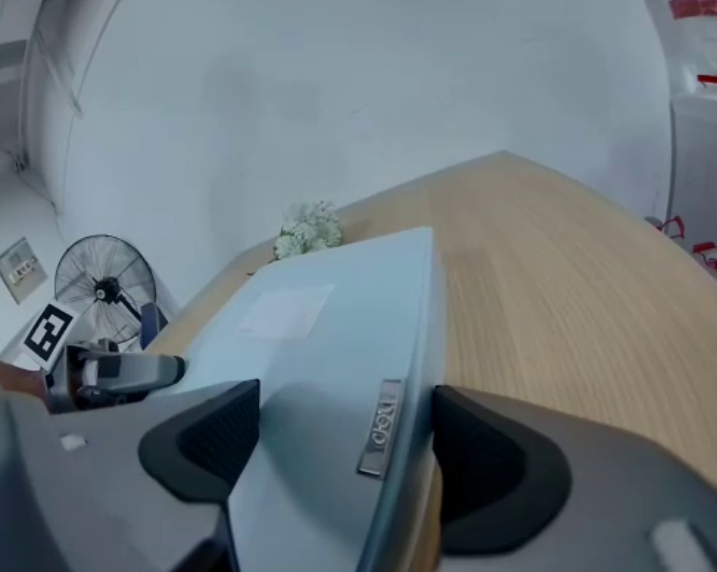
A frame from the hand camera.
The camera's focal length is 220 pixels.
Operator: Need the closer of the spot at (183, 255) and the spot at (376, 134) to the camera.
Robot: the spot at (376, 134)
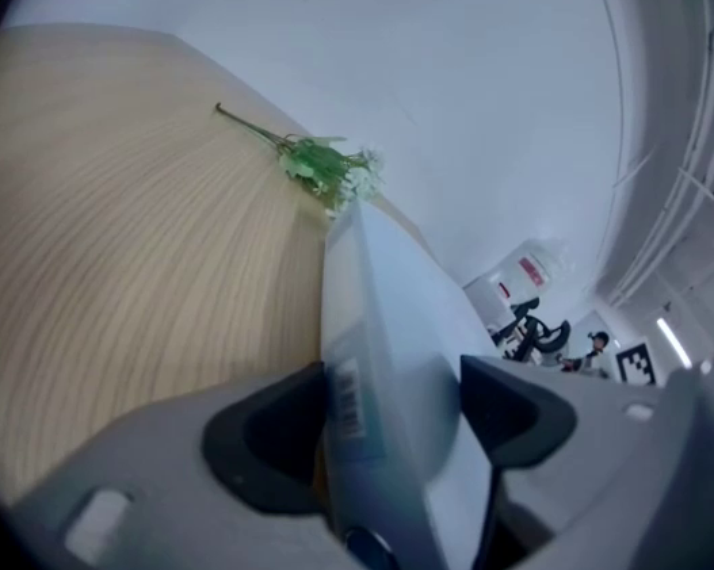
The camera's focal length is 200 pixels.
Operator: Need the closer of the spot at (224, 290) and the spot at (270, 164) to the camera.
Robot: the spot at (224, 290)
